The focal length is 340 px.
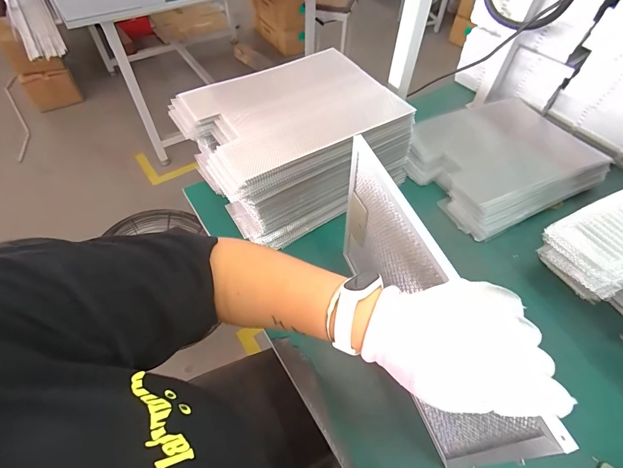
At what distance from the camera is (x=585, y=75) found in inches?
28.36

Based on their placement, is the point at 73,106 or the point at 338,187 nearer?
the point at 338,187

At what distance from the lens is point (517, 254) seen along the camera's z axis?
61.4 centimetres

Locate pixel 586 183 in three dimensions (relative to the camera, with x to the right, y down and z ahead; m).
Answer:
(0.539, -0.098, 0.671)

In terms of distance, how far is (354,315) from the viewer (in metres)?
0.292

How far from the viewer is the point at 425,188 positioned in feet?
2.314

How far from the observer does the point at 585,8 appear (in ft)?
2.183

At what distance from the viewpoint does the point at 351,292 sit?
29.1 cm

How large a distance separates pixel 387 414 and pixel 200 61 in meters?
2.741

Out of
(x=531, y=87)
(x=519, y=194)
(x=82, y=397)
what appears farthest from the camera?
(x=531, y=87)

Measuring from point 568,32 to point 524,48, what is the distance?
0.081 m

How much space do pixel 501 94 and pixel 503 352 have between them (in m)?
0.818

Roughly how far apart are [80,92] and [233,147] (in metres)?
1.989

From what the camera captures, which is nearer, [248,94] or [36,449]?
[36,449]

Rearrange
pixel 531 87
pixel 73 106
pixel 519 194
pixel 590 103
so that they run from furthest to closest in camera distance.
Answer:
pixel 73 106
pixel 531 87
pixel 590 103
pixel 519 194

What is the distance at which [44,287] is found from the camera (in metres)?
0.218

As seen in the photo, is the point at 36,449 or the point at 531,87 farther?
the point at 531,87

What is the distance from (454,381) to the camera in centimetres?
25.3

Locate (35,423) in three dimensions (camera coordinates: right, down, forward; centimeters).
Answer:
(-14.9, 10.3, 18.5)

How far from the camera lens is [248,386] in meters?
0.675

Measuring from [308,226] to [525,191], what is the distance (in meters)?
0.397

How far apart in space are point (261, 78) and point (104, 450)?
23.87 inches

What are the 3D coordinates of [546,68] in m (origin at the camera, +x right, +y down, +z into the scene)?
(0.527, -0.371, 0.766)
